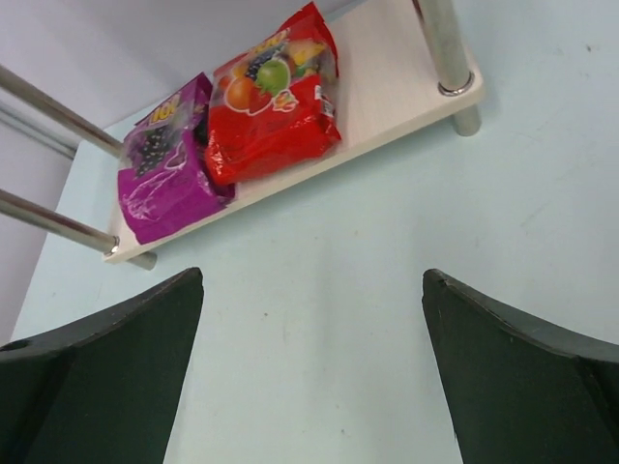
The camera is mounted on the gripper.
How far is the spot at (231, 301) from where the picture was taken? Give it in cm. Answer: I'd say 45.5 cm.
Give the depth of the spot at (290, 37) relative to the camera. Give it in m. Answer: Maybe 0.384 m.
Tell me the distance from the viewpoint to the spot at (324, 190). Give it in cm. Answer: I'd say 44.7 cm.
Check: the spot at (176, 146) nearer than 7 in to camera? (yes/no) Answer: no
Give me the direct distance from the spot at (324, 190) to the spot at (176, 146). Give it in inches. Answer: Around 6.8 in.
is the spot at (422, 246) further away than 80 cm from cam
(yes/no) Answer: no
